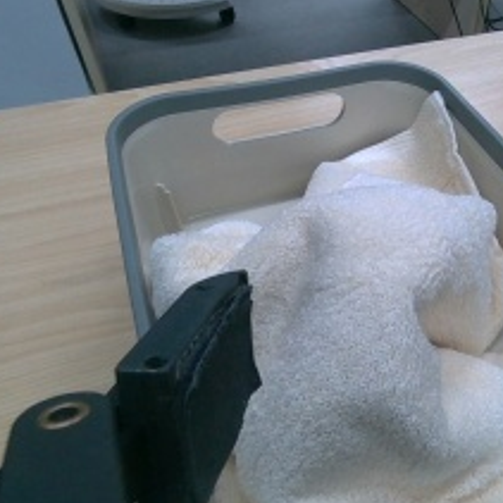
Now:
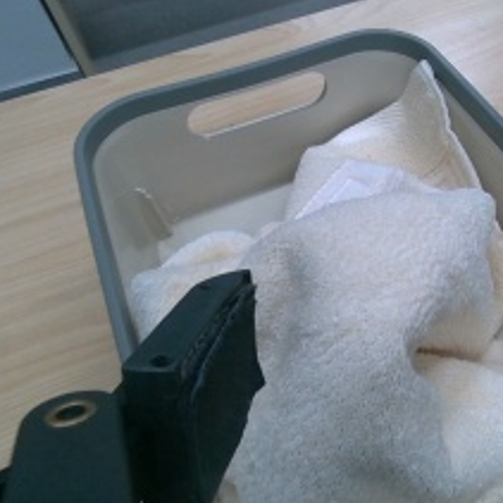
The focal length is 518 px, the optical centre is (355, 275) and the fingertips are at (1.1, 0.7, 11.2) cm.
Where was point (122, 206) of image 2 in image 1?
[144, 196]
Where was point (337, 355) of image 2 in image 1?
[349, 305]
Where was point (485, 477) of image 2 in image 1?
[478, 446]
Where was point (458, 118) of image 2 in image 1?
[465, 142]
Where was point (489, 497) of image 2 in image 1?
[481, 472]
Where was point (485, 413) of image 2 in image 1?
[480, 392]
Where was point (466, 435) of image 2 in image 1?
[462, 404]
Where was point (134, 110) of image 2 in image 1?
[165, 108]
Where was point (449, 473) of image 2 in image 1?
[445, 432]
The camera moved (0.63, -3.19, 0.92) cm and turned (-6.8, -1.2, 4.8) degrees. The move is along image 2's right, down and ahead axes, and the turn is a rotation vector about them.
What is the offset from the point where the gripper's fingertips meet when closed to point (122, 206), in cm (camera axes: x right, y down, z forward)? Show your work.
Match in image 1: (144, 196)
Lens distortion: small
Corrected for the turn = (144, 196) rotated by (6.8, 1.2, -4.8) degrees = (143, 151)
Disparity in y = 151 − 206 = -55 px
Pixels from centre = 151 − 275 = -124 px
Depth = (focal length × move down − pixels from centre × move ahead) ÷ disparity = (518 × (-3.19) − (-124) × 0.92) ÷ (-55) = (-1652.42 − (-114.08)) ÷ (-55) = -1538.34 ÷ (-55) = 28.0 cm
Right of the camera = (x − centre x) × depth ÷ focal length = (122 − 355) × 28.0 ÷ 518 = -12.6 cm
Down from the camera = (y − centre y) × depth ÷ focal length = (206 − 275) × 28.0 ÷ 518 = -3.7 cm
From the fingertips = (right, down, depth) − fingertips = (-12.6, -3.7, 28.0) − (1.1, 0.7, 11.2) = (-13.7, -4.4, 16.8) cm
Between the fingers? no
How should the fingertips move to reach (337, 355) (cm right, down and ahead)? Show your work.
Match in image 1: (349, 305)
Lens distortion: small
Corrected for the turn = (349, 305) rotated by (6.8, 1.2, -4.8) degrees = (360, 243)
Disparity in y = 243 − 355 = -112 px
Pixels from centre = 243 − 275 = -32 px
Depth = (focal length × move down − pixels from centre × move ahead) ÷ disparity = (518 × (-3.19) − (-32) × 0.92) ÷ (-112) = (-1652.42 − (-29.44)) ÷ (-112) = -1622.98 ÷ (-112) = 14.5 cm
Right of the camera = (x − centre x) × depth ÷ focal length = (337 − 355) × 14.5 ÷ 518 = -0.5 cm
Down from the camera = (y − centre y) × depth ÷ focal length = (355 − 275) × 14.5 ÷ 518 = 2.2 cm
From the fingertips = (right, down, depth) − fingertips = (-0.5, 2.2, 14.5) − (1.1, 0.7, 11.2) = (-1.6, 1.5, 3.3) cm
Between the fingers? no
